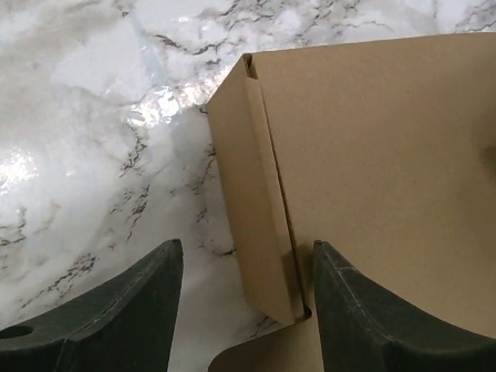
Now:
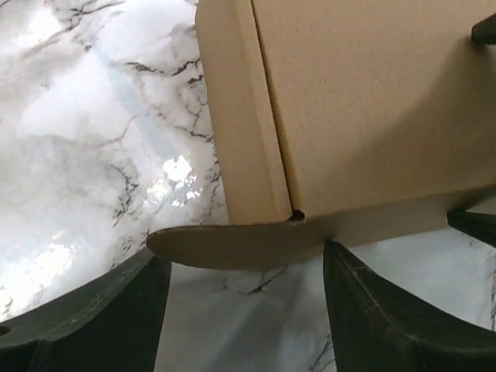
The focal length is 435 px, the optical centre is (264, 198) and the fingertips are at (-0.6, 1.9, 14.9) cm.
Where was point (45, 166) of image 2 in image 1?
[71, 114]
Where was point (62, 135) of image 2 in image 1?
[89, 89]
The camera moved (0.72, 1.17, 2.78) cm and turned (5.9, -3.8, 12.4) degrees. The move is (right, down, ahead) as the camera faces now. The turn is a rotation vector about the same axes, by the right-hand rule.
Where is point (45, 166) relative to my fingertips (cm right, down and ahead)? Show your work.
Match in image 1: (71, 114)
Lens distortion: small
Without the rotation = (71, 114) rotated by (-5.9, 3.8, -12.4) degrees = (98, 200)
Shift in x = 98 − 45 = 53 px
Pixels from centre = 98 − 264 = -166 px
Depth = (focal length × move right − pixels from centre × move ahead) / shift = (435 × 0.72 − (-166) × 2.78) / 53 = (313.2 − (-461.48)) / 53 = 774.68 / 53 = 14.6 cm
Right of the camera = (x − centre x) × depth / focal length = (45 − 264) × 14.6 / 435 = -7.4 cm
Down from the camera = (y − centre y) × depth / focal length = (166 − 198) × 14.6 / 435 = -1.1 cm
Offset = (right, down, depth) − fingertips = (-7.4, -1.1, 14.6) − (-0.6, 1.9, 14.9) = (-6.8, -3.0, -0.3) cm
Between the fingers? no
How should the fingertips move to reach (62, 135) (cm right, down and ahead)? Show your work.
Match in image 1: (89, 89)
Lens distortion: small
Without the rotation = (89, 89) rotated by (-5.9, 3.8, -12.4) degrees = (110, 172)
Shift in x = 110 − 62 = 48 px
Pixels from centre = 110 − 264 = -154 px
Depth = (focal length × move right − pixels from centre × move ahead) / shift = (435 × 0.72 − (-154) × 2.78) / 48 = (313.2 − (-428.12)) / 48 = 741.32 / 48 = 15.4 cm
Right of the camera = (x − centre x) × depth / focal length = (62 − 264) × 15.4 / 435 = -7.2 cm
Down from the camera = (y − centre y) × depth / focal length = (135 − 198) × 15.4 / 435 = -2.2 cm
Offset = (right, down, depth) − fingertips = (-7.2, -2.2, 15.4) − (-0.6, 1.9, 14.9) = (-6.6, -4.1, 0.5) cm
Between the fingers? no
